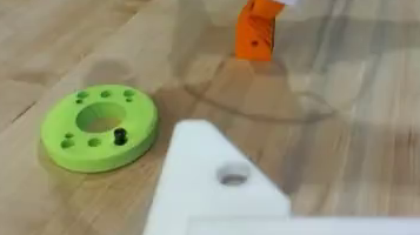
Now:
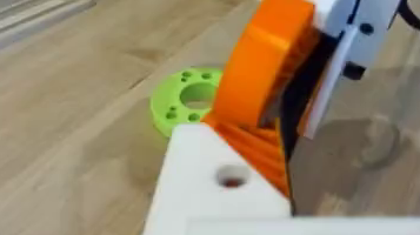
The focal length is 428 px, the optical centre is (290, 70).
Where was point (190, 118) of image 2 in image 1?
[90, 144]
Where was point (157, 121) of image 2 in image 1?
[51, 152]
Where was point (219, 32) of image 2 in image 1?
[117, 43]
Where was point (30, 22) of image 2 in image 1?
out of view
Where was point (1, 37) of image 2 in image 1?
out of view
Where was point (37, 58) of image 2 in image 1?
out of view
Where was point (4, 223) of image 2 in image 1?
out of view
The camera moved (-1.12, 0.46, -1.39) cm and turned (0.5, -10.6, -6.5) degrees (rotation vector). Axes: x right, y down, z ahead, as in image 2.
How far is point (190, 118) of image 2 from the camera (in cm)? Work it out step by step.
Same point in image 1: (90, 144)
Lens distortion: small
Without the rotation = (90, 144) rotated by (-0.5, 10.6, 6.5) degrees = (173, 126)
Shift in x = 173 - 190 = -17 px
Pixels from centre = 173 - 290 = -117 px
Depth = (focal length * move right - pixels from centre * move ahead) / shift = (428 * (-1.12) - (-117) * (-1.39)) / (-17) = (-479.36 - 162.63) / (-17) = -641.99 / (-17) = 37.8 cm
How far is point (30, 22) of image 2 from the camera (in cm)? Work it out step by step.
Same point in image 1: out of view, so can't triangulate
Estimated depth ≈ 47.4 cm
